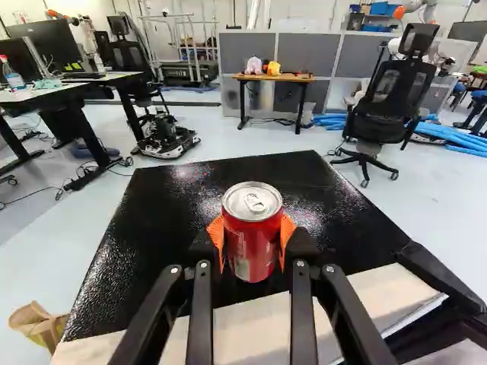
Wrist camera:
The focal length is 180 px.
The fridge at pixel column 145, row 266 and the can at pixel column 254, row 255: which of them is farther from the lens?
the fridge
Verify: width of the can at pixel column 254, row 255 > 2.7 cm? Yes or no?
yes
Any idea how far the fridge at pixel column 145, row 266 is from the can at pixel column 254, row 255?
16.3 cm
